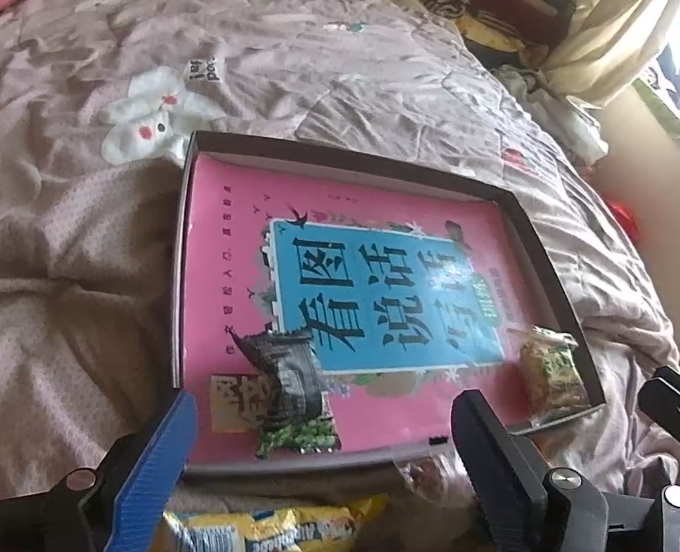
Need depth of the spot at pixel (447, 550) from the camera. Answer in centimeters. 18.1 centimetres
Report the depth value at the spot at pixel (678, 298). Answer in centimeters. 128.4 centimetres
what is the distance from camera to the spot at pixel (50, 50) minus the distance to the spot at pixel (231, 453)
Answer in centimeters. 13.3 centimetres
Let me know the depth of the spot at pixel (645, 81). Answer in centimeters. 136.1 centimetres
